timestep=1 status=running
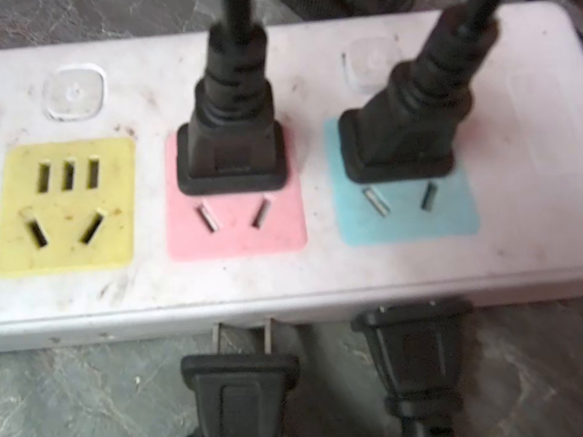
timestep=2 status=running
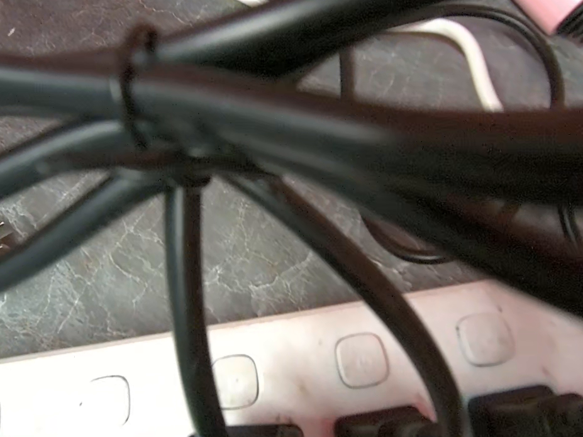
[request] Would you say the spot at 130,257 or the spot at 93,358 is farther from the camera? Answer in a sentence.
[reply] The more distant is the spot at 130,257.
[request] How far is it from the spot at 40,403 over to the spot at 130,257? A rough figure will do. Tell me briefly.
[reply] Somewhere around 0.07 m.
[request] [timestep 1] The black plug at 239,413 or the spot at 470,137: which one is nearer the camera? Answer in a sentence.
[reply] The black plug at 239,413 is nearer the lens.
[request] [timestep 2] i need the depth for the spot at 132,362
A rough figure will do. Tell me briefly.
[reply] 0.14 m.
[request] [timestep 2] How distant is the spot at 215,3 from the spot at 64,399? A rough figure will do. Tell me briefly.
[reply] Straight line: 0.20 m.
